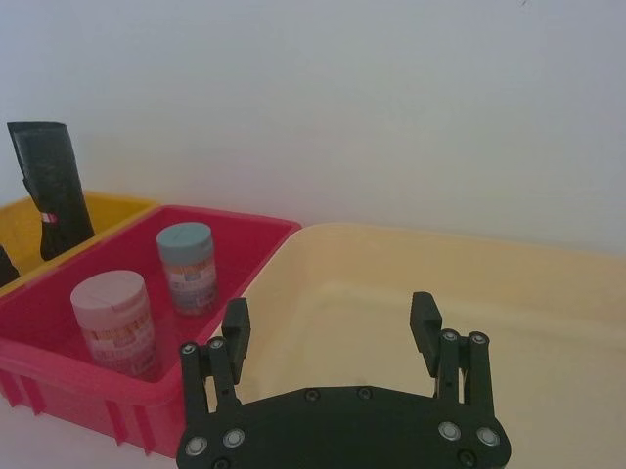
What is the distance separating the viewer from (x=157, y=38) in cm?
41.6

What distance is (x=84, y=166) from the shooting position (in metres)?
0.531

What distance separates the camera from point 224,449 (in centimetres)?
10.1

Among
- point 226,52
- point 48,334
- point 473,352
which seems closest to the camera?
point 473,352

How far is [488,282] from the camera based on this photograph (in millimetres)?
371

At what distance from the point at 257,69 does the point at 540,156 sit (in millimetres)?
283

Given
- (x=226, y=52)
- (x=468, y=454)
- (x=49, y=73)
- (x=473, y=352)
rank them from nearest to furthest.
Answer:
(x=468, y=454)
(x=473, y=352)
(x=226, y=52)
(x=49, y=73)

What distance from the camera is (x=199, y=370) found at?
13.9 cm

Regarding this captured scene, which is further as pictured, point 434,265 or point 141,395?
point 434,265

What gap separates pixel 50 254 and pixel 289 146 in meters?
0.298

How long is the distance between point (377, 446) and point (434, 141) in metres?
0.317

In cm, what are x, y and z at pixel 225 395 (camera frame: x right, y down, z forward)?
(-3.0, 5.4, 12.9)

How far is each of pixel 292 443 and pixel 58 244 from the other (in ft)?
1.395

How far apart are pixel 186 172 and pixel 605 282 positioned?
46.0cm

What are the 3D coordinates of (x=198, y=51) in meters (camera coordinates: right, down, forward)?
(-0.125, -0.196, 0.407)

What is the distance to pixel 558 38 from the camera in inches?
11.49

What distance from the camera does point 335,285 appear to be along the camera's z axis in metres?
0.417

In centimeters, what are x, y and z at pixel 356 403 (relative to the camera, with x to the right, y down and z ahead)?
(1.2, 5.0, 11.3)

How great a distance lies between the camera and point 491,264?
14.33 inches

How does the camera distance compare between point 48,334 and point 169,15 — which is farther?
point 169,15

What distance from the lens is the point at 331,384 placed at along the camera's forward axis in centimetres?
31.2

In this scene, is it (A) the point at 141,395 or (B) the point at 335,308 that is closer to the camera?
(A) the point at 141,395

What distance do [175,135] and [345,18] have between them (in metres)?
0.243
